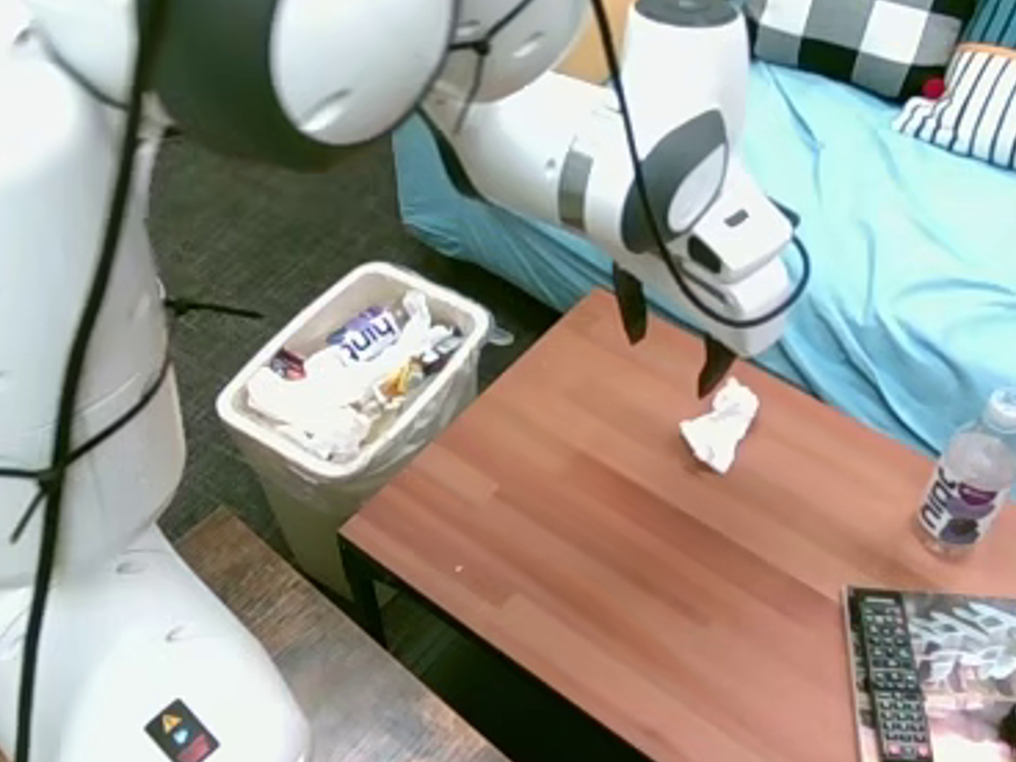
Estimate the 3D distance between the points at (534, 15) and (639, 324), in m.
0.52
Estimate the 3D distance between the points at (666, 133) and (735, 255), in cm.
13.1
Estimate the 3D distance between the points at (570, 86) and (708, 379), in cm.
30.3
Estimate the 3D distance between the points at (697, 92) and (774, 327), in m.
0.21
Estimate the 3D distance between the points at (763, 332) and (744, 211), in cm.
9.2
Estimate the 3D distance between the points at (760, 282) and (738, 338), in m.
0.05
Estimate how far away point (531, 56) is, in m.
0.48
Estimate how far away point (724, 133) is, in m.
0.69
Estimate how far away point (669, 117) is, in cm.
66.9
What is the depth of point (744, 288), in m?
0.77
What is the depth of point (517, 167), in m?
0.69
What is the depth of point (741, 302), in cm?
77.6
